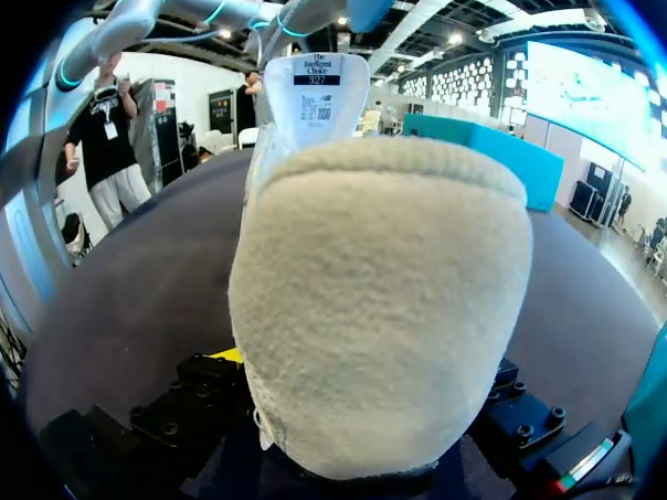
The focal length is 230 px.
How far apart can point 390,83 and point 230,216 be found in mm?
6778

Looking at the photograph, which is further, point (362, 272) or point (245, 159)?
point (245, 159)

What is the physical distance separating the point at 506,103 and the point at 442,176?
7.105 meters

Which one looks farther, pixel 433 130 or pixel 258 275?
pixel 433 130

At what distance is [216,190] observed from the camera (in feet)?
1.302

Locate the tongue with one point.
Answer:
(313, 99)

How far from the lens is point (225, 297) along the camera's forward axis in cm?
17.0

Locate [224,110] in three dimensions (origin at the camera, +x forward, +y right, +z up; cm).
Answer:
(377.5, -226.7, 285.8)

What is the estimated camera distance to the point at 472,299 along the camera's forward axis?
41mm

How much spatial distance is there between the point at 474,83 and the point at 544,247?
708.9 centimetres

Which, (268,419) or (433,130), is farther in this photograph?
(433,130)

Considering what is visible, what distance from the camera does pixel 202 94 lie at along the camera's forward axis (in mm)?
3312

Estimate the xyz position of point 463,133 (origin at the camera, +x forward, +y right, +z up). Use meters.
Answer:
(0.314, 0.215, 0.203)

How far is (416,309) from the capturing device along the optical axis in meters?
0.043

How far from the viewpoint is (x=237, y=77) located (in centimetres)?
374.1

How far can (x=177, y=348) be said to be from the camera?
0.411 feet

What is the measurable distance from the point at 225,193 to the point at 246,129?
1.979 meters

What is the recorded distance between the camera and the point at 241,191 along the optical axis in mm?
378
